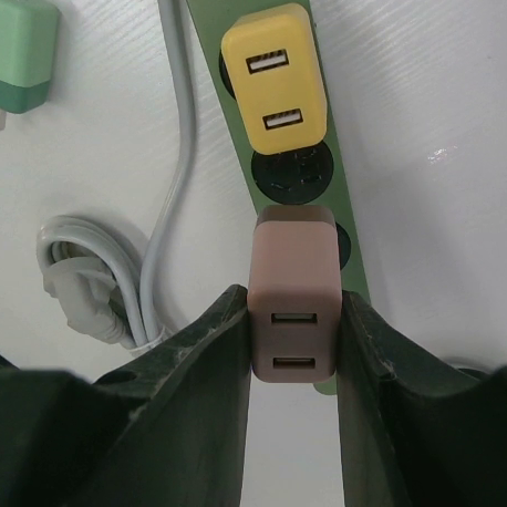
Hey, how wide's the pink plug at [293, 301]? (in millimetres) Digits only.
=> 25
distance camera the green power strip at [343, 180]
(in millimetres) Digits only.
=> 199
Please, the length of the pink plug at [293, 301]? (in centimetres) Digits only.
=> 5.5
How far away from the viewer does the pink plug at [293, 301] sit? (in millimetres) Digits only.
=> 118
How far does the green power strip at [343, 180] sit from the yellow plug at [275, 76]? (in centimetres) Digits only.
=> 7.9
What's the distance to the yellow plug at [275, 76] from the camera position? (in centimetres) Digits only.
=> 12.9
